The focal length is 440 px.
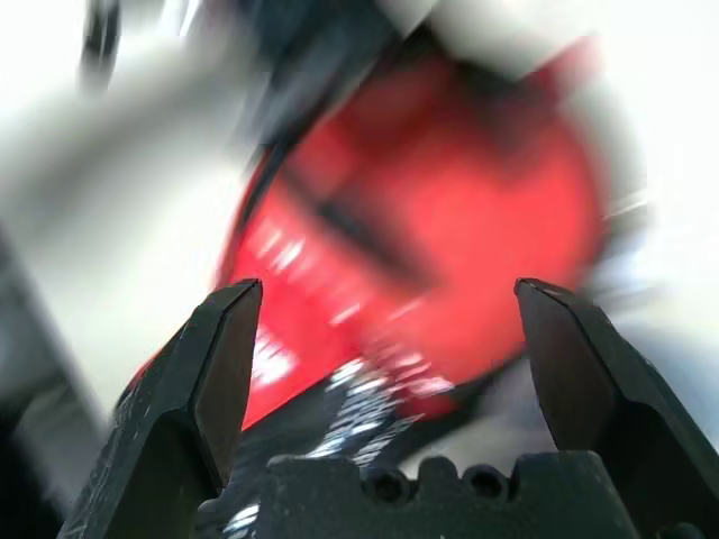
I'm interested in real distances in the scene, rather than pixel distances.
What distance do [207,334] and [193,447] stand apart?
0.02 metres

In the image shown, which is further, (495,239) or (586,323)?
(495,239)

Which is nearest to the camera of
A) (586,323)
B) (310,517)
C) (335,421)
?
(310,517)

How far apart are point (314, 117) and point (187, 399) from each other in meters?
0.18

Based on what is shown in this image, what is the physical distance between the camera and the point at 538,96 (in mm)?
241

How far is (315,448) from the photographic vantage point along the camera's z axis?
0.20 m

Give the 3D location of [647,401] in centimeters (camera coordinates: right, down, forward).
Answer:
(4.9, 2.2, 7.2)

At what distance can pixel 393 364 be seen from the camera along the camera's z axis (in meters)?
0.21

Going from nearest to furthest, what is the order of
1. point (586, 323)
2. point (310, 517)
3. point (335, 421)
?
1. point (310, 517)
2. point (586, 323)
3. point (335, 421)

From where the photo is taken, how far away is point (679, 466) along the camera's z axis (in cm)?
6.6

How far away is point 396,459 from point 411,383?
0.04 metres

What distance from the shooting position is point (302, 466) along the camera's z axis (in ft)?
0.20

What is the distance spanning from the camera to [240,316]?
3.88 inches

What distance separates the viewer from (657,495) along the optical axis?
7.0cm

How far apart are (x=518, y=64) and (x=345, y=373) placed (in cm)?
19.6

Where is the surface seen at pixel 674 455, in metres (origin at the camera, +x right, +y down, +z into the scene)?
(0.049, 0.029, 0.067)

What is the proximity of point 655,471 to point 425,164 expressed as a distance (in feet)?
0.59

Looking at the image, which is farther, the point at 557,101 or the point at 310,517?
the point at 557,101

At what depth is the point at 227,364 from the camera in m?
0.09

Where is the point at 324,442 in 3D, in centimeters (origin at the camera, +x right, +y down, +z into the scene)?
(-1.3, 8.0, 20.4)

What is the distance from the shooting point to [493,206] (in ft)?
0.74

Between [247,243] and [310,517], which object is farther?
[247,243]

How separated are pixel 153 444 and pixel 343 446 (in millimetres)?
150
